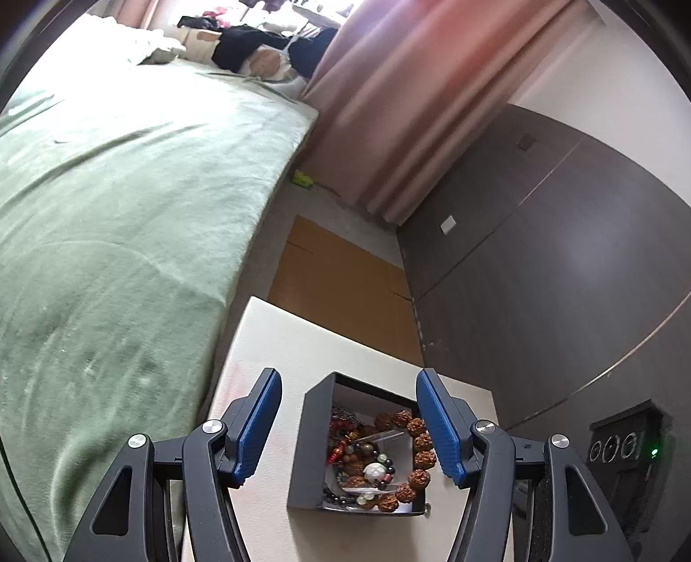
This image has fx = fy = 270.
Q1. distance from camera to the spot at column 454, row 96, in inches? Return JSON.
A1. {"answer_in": 44.4}

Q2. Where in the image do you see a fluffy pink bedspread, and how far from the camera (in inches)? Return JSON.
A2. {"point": null, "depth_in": null}

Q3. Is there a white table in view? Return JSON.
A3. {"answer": true}

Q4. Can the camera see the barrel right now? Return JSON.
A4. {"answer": false}

